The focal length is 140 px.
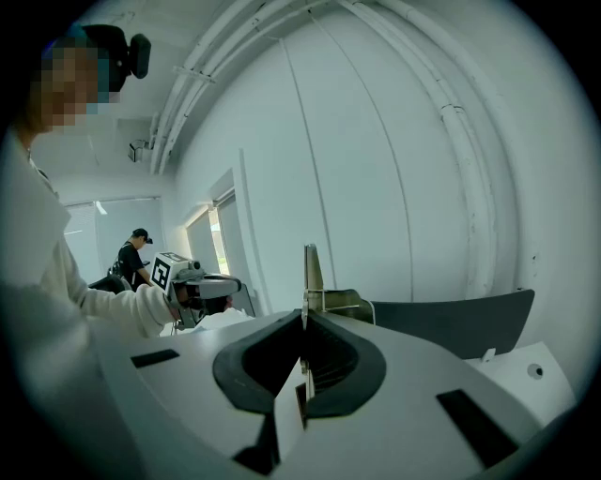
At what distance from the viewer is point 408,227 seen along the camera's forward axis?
404 mm

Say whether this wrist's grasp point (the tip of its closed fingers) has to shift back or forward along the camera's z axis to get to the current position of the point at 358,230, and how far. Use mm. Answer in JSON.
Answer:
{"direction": "forward", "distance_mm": 394}

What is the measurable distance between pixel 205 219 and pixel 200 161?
27.12 inches

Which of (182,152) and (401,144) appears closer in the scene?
(401,144)

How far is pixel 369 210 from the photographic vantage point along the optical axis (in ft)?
1.536

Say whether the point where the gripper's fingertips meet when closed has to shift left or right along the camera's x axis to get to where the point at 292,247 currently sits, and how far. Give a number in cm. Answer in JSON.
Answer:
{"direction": "left", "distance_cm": 3.4}

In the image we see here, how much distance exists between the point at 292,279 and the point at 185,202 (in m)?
1.881

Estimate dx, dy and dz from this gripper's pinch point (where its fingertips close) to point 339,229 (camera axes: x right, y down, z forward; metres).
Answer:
(0.157, -0.095, 0.433)

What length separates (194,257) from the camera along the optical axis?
2.054 metres

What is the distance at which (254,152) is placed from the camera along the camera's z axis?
2.389 ft

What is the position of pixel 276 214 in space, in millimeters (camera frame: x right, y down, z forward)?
(-123, -131, 704)

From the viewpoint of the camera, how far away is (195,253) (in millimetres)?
1997

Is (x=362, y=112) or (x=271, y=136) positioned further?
(x=271, y=136)

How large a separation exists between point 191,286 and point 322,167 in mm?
576

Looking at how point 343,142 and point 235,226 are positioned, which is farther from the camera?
point 235,226

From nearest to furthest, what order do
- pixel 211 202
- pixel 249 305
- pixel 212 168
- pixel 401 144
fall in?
pixel 401 144 < pixel 249 305 < pixel 212 168 < pixel 211 202

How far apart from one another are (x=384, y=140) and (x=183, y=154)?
8.381 ft

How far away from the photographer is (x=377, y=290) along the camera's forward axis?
1.597 feet

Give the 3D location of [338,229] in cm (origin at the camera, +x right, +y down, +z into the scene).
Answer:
(14.7, -4.2, 54.2)

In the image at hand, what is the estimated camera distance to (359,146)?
445 mm

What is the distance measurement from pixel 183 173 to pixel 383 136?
2370 millimetres

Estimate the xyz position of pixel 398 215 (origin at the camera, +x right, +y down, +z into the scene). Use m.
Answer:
(0.326, -0.083, 0.416)

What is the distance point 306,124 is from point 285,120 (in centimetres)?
13.9

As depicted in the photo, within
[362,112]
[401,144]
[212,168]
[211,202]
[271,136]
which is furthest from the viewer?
[211,202]

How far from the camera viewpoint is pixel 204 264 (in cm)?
181.5

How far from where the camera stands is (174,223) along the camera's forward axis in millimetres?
2006

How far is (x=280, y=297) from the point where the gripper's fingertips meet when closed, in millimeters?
749
